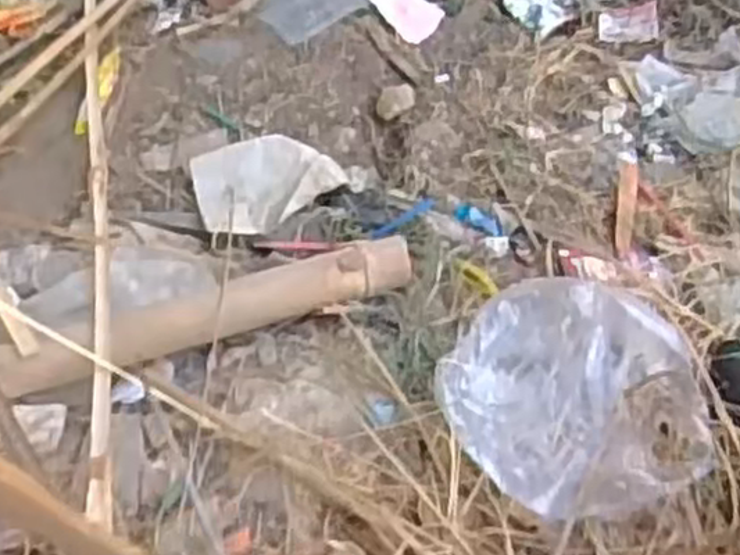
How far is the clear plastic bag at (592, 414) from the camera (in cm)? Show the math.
Opposite edges: (435, 398), (705, 398)
Real span ≈ 21.8 cm
Span in the image = 705 − 435 = 270 px
Focal length ≈ 990 px
Distance from the camera = focal length × real span ÷ span in the image = 990 × 21.8 ÷ 270 = 79.9 cm
